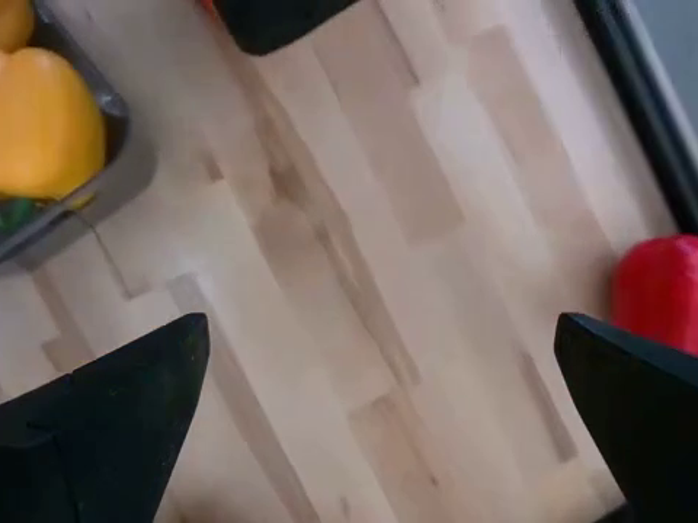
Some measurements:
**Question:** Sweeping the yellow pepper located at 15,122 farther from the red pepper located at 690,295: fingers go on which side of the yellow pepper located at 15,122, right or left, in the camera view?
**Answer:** right

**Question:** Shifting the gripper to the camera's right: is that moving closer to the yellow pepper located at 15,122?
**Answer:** no

